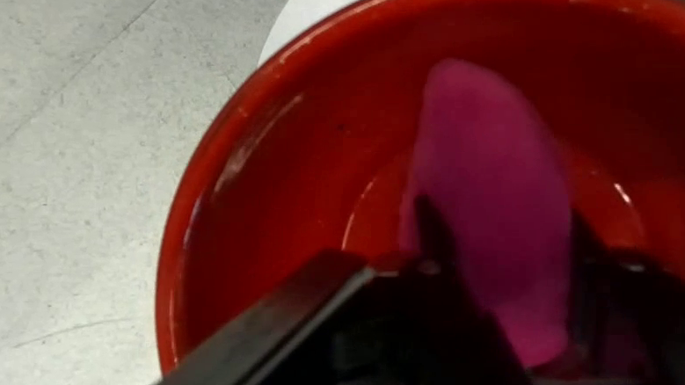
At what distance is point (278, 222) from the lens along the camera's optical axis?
0.182 meters

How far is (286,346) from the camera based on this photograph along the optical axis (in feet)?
0.320

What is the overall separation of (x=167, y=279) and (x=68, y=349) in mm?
733

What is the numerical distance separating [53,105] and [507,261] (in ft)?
2.397

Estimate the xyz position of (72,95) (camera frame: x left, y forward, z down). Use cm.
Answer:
(30.6, 75.5, -11.1)

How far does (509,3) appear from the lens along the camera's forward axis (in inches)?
5.21

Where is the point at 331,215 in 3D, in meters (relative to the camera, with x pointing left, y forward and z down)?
(0.003, 0.196, 0.007)

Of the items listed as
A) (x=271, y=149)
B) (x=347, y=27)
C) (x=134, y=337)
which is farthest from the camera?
(x=134, y=337)

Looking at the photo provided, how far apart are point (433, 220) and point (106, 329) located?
0.726 metres

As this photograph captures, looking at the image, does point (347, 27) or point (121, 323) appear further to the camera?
point (121, 323)

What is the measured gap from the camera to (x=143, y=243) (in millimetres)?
760

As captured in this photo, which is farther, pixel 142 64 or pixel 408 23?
pixel 142 64

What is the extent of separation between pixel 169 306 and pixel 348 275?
2.34 inches

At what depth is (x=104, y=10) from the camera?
28.68 inches

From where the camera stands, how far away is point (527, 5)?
132 millimetres

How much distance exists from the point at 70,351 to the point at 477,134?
78.0 centimetres

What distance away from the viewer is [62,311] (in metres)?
0.802

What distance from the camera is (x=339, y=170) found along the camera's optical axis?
0.619 feet

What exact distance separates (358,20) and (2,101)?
0.756m

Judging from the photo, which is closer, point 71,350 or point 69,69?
point 69,69

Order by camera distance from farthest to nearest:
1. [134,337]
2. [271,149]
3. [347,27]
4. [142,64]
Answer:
[134,337], [142,64], [271,149], [347,27]

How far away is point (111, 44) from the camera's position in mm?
733

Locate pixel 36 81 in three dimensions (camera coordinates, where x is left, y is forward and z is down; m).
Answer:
(0.349, 0.764, -0.128)
